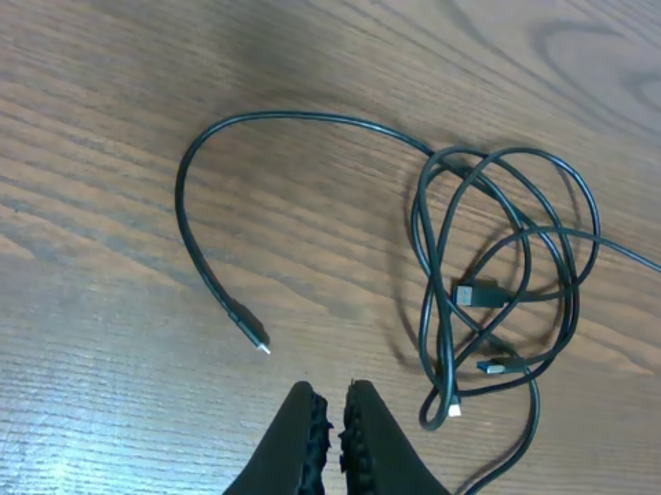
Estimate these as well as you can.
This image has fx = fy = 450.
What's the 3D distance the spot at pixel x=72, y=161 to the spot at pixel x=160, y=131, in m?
Straight line: 0.048m.

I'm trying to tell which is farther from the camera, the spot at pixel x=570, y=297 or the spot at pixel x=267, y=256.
My answer is the spot at pixel x=570, y=297.

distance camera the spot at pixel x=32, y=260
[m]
The camera is 0.224m from the spot at pixel x=32, y=260.

